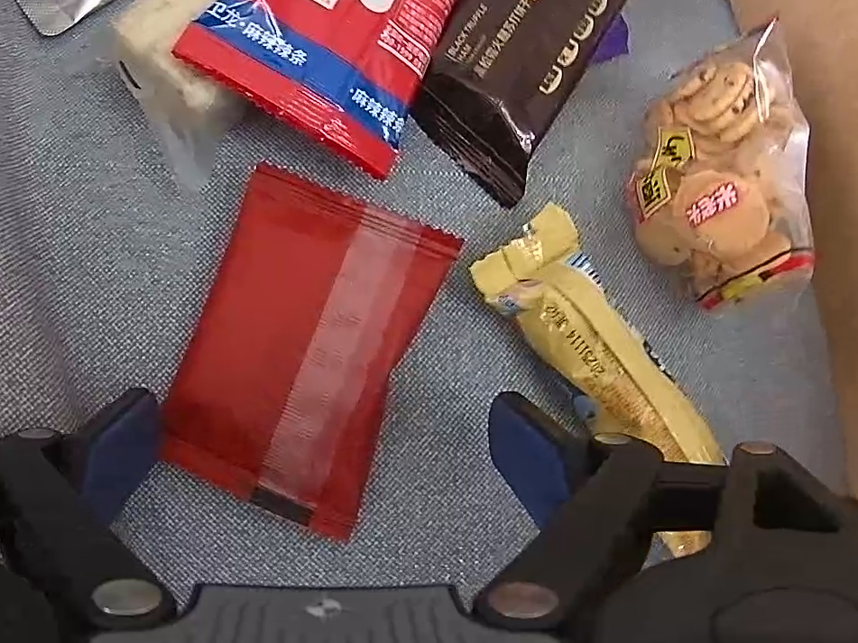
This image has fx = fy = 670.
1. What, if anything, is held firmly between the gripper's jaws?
Nothing
2. From end to end, how long is the plain red packet at 311,343?
Around 0.077 meters
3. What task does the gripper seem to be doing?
Picking up packaged snacks
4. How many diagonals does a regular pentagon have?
A regular pentagon has five diagonals.
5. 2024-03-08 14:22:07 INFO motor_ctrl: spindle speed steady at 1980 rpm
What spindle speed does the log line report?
1980 rpm
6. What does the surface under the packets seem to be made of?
Woven fabric
